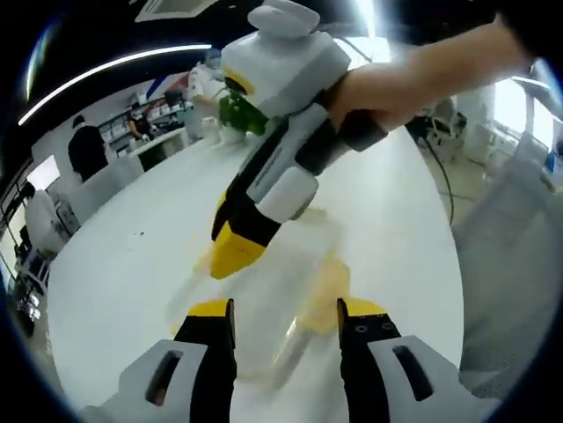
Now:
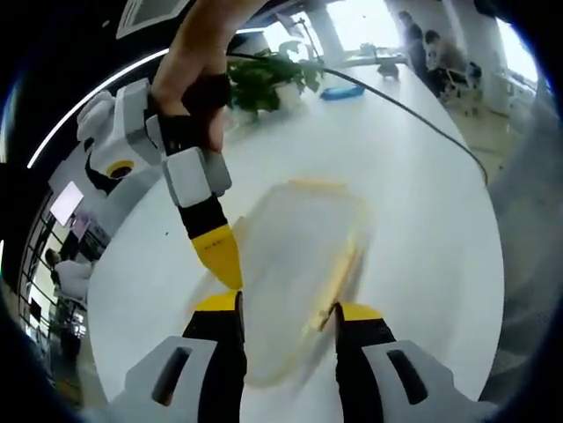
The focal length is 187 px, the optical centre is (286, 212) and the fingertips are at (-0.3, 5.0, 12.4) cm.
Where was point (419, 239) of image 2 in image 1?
[388, 265]
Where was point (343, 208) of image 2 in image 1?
[323, 231]
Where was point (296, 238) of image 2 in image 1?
[277, 254]
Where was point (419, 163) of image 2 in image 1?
[393, 202]
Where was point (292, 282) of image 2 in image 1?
[272, 293]
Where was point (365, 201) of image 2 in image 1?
[343, 227]
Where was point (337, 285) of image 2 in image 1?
[316, 298]
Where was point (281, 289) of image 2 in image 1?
[261, 299]
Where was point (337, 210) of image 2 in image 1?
[317, 233]
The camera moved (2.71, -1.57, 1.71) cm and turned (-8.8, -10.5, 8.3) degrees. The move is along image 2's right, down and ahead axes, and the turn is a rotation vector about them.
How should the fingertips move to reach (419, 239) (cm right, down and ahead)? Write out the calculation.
In image 1: (388, 265)
Lens distortion: too large to triangulate
Estimated depth ≈ 16.2 cm
Right of the camera ≈ 14.2 cm
Down from the camera ≈ 2.8 cm
From the fingertips = (right, down, depth) − fingertips = (14.2, 2.8, 16.2) − (-0.3, 5.0, 12.4) = (14.5, -2.2, 3.8) cm
Is that point where the fingertips would close? no
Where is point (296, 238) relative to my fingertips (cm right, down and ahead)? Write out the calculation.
In image 1: (277, 254)
Lens distortion: small
With the camera's turn undone = (277, 254) rotated by (8.8, 10.5, -8.3) degrees = (315, 223)
Disparity in x = 315 − 296 = 19 px
Pixels from centre = 315 − 286 = 29 px
Depth = (focal length × move right − pixels from centre × move ahead) / disparity = (187 × 2.71 − 29 × 1.71) / 19 = (506.77 − 49.59) / 19 = 457.18 / 19 = 24.1 cm
Right of the camera = (x − centre x) × depth / focal length = (296 − 286) × 24.1 / 187 = 1.3 cm
Down from the camera = (y − centre y) × depth / focal length = (238 − 212) × 24.1 / 187 = 3.4 cm
From the fingertips = (right, down, depth) − fingertips = (1.3, 3.4, 24.1) − (-0.3, 5.0, 12.4) = (1.6, -1.6, 11.7) cm
Is that point where the fingertips would close? no
